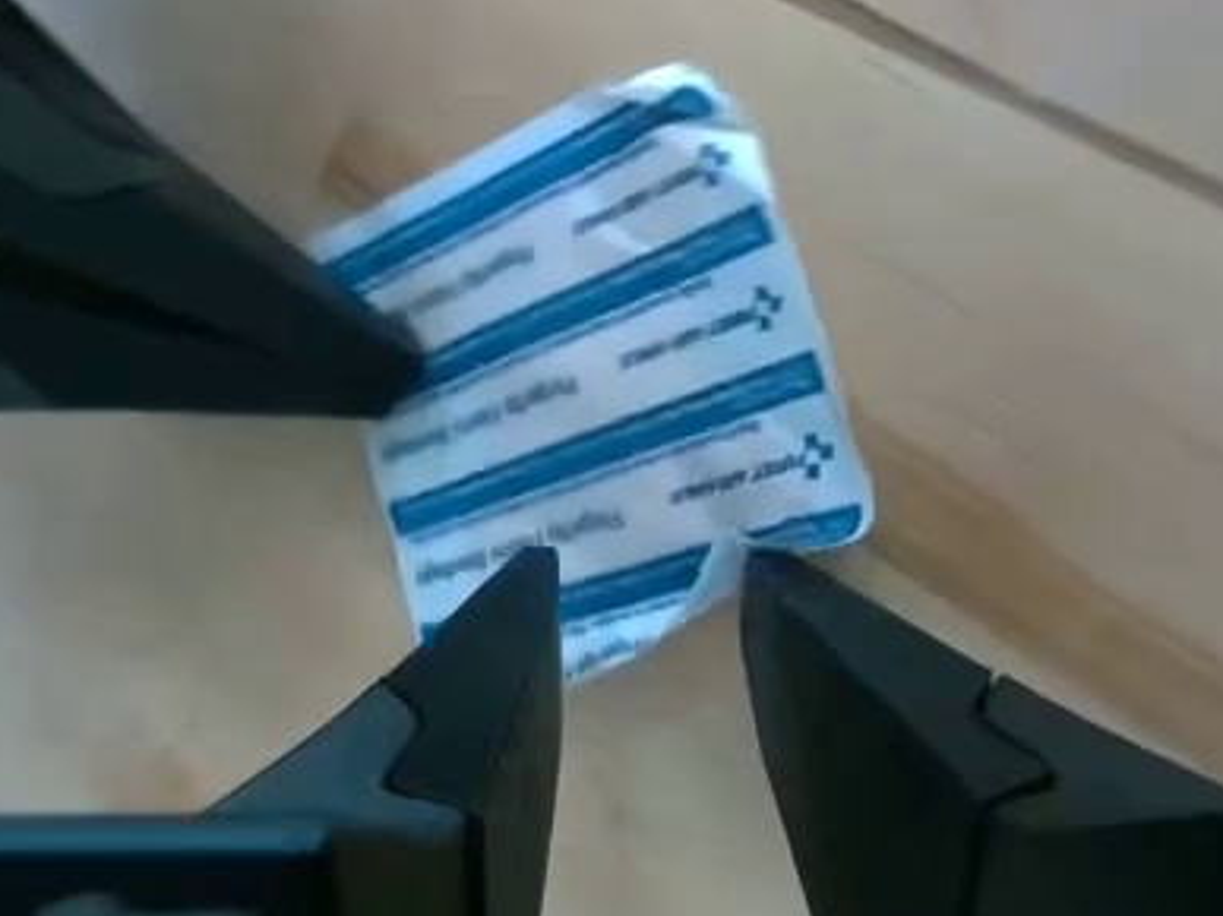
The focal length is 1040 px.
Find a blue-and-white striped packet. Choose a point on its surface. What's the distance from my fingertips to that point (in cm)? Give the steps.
Where the fingertips would meet: pixel (681, 609), depth ≈ 10.9 cm
Blue-and-white striped packet: pixel (586, 374), depth ≈ 11.6 cm
Ahead = object depth - fingertip depth = 11.6 - 10.9 = 0.7 cm
Right of the fingertips ≈ -1.0 cm
Down from the fingertips ≈ -2.5 cm
Straight-line distance = √(ahead² + right² + down²) = √(0.7² + (-1.0)² + (-2.5)²) = 2.8 cm
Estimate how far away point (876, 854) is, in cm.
7.7
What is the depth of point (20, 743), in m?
0.170
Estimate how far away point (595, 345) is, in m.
0.115
